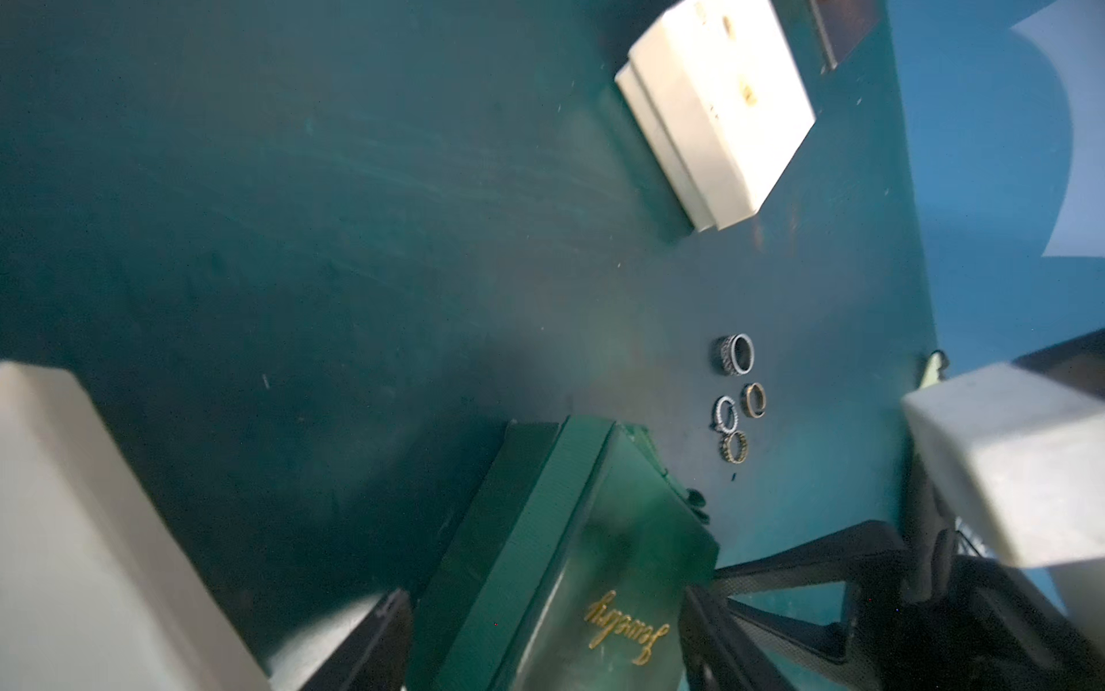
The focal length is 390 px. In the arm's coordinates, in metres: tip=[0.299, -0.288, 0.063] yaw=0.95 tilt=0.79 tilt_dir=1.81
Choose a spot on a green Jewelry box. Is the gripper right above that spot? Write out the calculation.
Green Jewelry box: pixel (580, 545)
Where the gripper would land: (542, 580)
Gap right in the image ≈ 0.010 m
Gap up in the image ≈ 0.007 m
Image right, in the arm's axes = (cos(yaw), sin(yaw)) = (cos(0.95), sin(0.95)) = (0.582, 0.813)
Image up, in the arm's axes = (-sin(yaw), cos(yaw)) = (-0.813, 0.582)
Move = gap right * image right + gap up * image up = 0.010 * (0.582, 0.813) + 0.007 * (-0.813, 0.582) = (0.000, 0.012) m
Target = tip + move = (0.299, -0.288) + (0.000, 0.012) = (0.299, -0.276) m
Distance to move = sqrt(0.000^2 + 0.012^2) = 0.012 m
Lined up (within 0.02 m)? 0.012 < 0.02, so yes
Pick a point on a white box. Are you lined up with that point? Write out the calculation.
White box: pixel (711, 87)
Where the gripper would land: (542, 580)
Gap right in the image ≈ 0.087 m
Gap up in the image ≈ 0.165 m
Image right, in the arm's axes = (cos(yaw), sin(yaw)) = (cos(0.95), sin(0.95)) = (0.582, 0.813)
Image up, in the arm's axes = (-sin(yaw), cos(yaw)) = (-0.813, 0.582)
Move = gap right * image right + gap up * image up = 0.087 * (0.582, 0.813) + 0.165 * (-0.813, 0.582) = (-0.084, 0.167) m
Target = tip + move = (0.299, -0.288) + (-0.084, 0.167) = (0.215, -0.121) m
Distance to move = sqrt((-0.084)^2 + 0.167^2) = 0.187 m
Lined up (within 0.02 m)? 0.187 >= 0.02, so no
